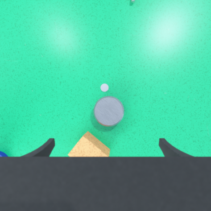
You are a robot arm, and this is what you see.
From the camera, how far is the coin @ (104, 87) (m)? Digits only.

0.427

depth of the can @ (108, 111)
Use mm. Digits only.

395

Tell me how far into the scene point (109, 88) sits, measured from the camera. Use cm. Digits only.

42.8

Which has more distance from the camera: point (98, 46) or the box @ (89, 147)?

point (98, 46)

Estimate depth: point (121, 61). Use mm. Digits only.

424

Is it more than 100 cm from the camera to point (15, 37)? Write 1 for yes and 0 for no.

0

